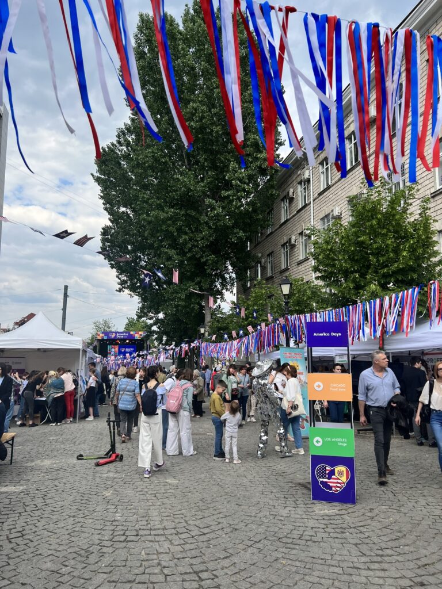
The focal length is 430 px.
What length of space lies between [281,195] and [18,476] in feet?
87.7

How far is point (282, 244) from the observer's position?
2991 cm

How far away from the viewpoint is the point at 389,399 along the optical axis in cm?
664

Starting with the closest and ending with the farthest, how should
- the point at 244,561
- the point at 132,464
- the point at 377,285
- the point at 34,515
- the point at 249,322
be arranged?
the point at 244,561 < the point at 34,515 < the point at 132,464 < the point at 377,285 < the point at 249,322

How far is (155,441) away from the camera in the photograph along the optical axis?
7.66 metres

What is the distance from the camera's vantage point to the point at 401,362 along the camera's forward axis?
14008 mm

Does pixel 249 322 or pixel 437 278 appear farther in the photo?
pixel 249 322

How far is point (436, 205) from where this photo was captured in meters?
16.2

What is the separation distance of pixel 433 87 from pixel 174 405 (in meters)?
7.28

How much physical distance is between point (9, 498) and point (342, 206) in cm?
2023

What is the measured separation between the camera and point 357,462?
8.14 m

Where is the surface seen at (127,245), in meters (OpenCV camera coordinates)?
(-6.91, -3.59, 31.78)

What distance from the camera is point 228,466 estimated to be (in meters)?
7.99

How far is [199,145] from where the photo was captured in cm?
2564

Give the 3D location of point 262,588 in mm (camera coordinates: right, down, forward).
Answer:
(333, 2375, 3479)

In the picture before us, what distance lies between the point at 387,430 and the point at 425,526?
2.03 meters

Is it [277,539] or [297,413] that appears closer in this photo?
[277,539]

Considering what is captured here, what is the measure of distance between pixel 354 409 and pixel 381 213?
617 centimetres

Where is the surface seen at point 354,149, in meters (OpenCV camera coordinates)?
(6.71, -7.29, 21.58)

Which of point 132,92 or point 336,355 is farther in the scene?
point 336,355

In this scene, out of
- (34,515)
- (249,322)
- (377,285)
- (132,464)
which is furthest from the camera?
(249,322)

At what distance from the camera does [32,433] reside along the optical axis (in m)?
12.6

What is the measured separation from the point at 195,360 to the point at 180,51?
76.1ft
